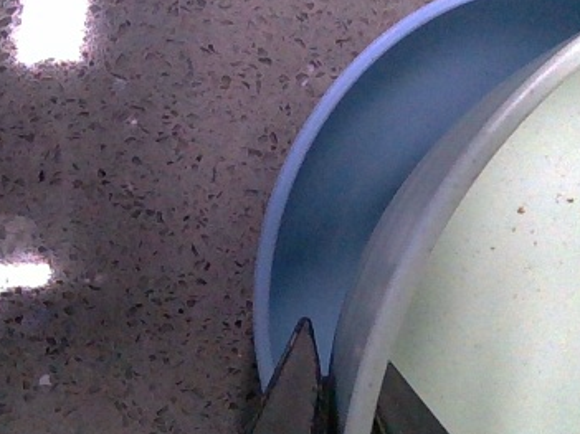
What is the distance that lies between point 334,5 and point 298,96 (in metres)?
0.028

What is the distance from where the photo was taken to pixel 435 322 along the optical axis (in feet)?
0.408

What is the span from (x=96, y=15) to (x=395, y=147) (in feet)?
0.287

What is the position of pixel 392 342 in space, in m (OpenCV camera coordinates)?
(0.012, 0.015, 0.079)

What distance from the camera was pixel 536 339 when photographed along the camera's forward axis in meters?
0.133

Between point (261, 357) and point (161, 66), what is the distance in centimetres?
8.1

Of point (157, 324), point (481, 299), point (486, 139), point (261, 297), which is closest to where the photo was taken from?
point (486, 139)

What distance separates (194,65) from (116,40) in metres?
0.022

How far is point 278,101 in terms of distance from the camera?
0.599ft

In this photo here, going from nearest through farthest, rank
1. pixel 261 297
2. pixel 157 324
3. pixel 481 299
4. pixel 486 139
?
1. pixel 486 139
2. pixel 481 299
3. pixel 261 297
4. pixel 157 324

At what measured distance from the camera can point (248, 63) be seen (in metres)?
0.180

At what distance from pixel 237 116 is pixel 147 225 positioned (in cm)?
3.8

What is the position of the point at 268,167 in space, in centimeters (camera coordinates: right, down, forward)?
(-0.6, -1.4, 18.3)

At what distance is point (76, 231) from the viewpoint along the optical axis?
0.561 ft

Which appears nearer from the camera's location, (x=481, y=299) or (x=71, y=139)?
(x=481, y=299)

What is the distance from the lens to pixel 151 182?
0.573ft

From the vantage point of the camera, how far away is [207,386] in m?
0.180

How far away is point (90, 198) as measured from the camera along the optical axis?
172 mm

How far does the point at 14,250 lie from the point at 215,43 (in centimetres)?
7.7

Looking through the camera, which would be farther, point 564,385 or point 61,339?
point 61,339

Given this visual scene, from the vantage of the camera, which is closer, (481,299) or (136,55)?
(481,299)

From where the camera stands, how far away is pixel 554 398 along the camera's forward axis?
0.445 feet

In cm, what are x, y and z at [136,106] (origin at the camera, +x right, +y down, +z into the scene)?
(-4.1, -3.0, 17.4)
